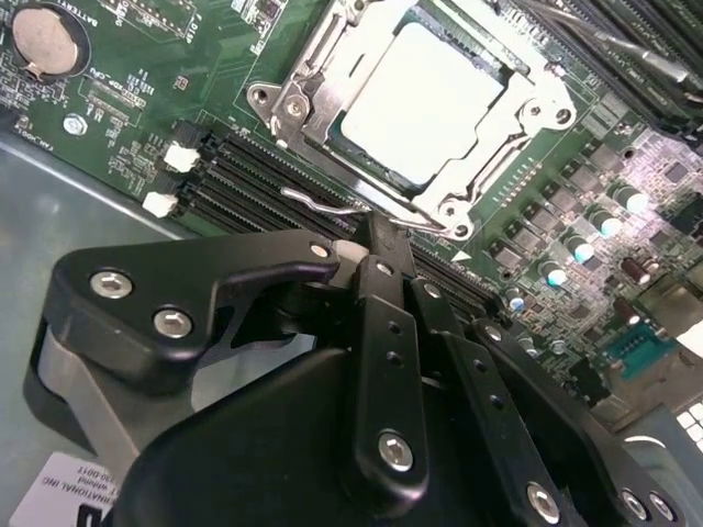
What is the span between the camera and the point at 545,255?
19.0cm

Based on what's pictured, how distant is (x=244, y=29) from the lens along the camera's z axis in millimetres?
146

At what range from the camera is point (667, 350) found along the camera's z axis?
20.0 centimetres

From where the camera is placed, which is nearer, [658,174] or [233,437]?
[233,437]

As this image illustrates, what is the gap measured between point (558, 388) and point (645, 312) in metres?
0.125

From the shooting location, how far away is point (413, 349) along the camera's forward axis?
3.59 inches

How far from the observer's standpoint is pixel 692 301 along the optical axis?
0.179 m

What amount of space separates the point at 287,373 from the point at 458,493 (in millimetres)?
35

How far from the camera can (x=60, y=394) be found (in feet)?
0.247

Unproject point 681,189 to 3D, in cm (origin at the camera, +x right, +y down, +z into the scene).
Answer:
(13.4, -2.9, 17.4)

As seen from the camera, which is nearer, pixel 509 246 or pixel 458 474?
pixel 458 474

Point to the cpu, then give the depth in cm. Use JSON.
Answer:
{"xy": [423, 103], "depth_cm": 15.0}

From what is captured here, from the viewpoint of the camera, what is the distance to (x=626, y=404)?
20.1 centimetres

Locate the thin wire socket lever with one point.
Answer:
(297, 195)

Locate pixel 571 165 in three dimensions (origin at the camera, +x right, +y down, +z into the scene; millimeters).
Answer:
(86, -37, 168)

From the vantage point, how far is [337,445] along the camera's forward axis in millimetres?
69

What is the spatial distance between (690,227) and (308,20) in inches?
6.66

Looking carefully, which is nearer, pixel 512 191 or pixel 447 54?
pixel 447 54

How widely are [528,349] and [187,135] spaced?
17.6 centimetres
